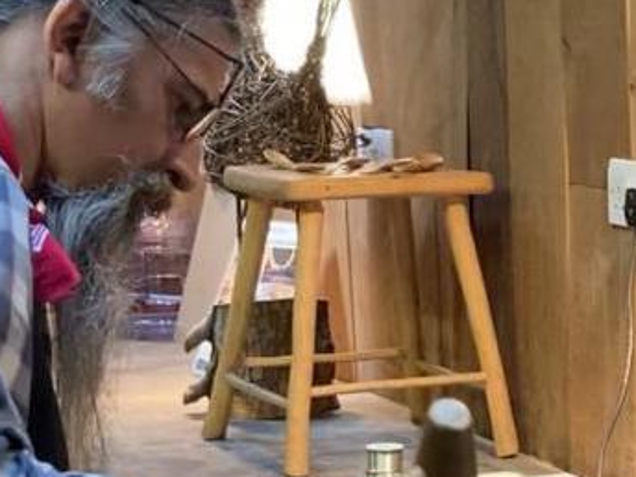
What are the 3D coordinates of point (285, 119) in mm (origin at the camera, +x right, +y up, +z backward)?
(-62, 228, -3528)

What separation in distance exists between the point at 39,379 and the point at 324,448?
7.19 ft

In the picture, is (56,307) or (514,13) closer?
(56,307)

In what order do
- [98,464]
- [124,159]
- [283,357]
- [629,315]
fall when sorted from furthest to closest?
[283,357], [629,315], [98,464], [124,159]

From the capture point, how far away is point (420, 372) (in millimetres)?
3622

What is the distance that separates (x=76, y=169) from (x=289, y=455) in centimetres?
191

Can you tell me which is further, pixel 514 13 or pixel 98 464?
pixel 514 13

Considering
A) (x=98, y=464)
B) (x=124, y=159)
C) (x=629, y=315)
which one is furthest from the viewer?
(x=629, y=315)

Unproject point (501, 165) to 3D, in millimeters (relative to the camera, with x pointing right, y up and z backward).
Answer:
(334, 132, -3347)

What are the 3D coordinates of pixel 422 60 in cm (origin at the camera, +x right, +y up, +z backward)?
(21, 36, -368)

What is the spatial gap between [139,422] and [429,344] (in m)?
0.61

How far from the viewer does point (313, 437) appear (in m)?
3.54

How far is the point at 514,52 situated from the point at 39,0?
6.76ft

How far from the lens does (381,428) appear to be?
3613mm

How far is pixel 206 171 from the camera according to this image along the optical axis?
12.1 feet

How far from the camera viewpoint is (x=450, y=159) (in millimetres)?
3563

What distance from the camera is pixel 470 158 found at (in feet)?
11.4

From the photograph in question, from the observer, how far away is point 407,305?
3685 mm

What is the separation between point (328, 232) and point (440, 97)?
0.68m

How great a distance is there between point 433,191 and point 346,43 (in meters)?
0.48

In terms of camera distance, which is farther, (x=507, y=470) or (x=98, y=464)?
(x=507, y=470)

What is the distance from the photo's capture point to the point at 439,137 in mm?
3618

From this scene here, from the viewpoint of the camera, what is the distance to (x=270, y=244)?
4.21 m
